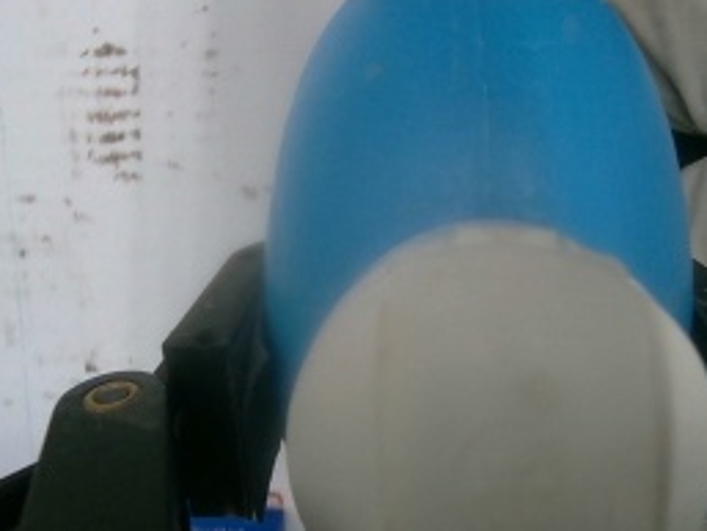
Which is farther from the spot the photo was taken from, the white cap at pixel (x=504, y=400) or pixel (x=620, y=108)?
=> pixel (x=620, y=108)
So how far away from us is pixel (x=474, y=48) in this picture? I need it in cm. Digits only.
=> 7.8
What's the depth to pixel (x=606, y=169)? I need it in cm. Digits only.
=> 7.3
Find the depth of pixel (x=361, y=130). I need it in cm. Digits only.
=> 7.8
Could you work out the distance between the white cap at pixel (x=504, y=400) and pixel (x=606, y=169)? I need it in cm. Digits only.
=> 3.5
